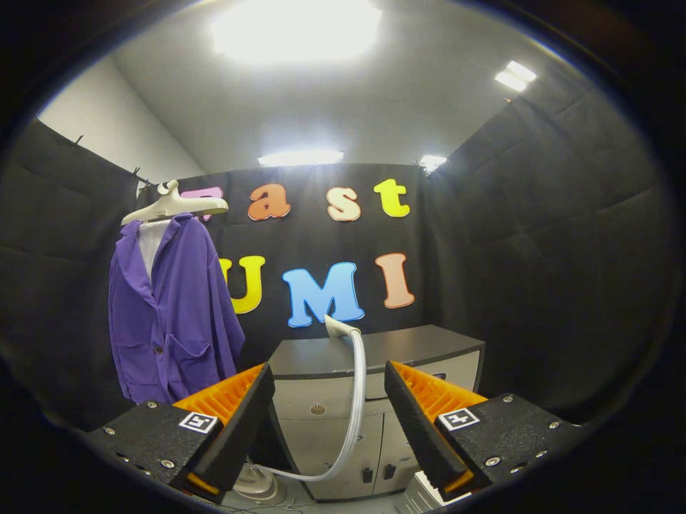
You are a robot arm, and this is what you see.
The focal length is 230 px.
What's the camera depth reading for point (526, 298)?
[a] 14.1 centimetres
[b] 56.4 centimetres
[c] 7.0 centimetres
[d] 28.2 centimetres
b

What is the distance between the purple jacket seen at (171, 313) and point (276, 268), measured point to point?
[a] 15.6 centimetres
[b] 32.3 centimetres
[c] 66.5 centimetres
c

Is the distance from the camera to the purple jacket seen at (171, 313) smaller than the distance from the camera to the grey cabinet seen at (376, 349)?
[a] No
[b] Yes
b

